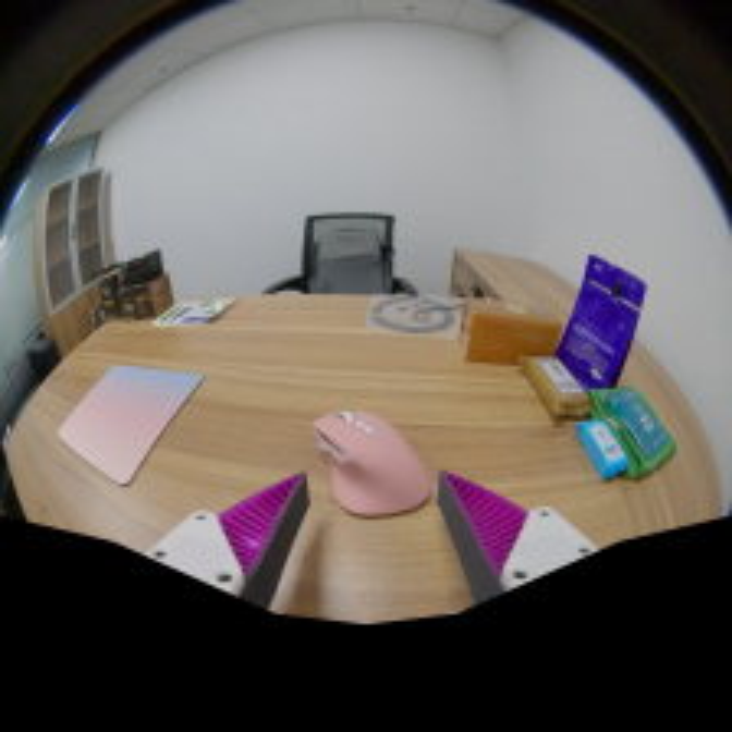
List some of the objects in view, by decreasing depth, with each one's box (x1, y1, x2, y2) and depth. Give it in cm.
black office chair: [261, 212, 418, 297], 113.9 cm
colorful paper card: [154, 297, 239, 327], 58.4 cm
orange wooden box: [461, 297, 562, 366], 37.3 cm
brown snack package: [520, 356, 591, 418], 29.2 cm
pink computer mouse: [314, 412, 431, 516], 20.9 cm

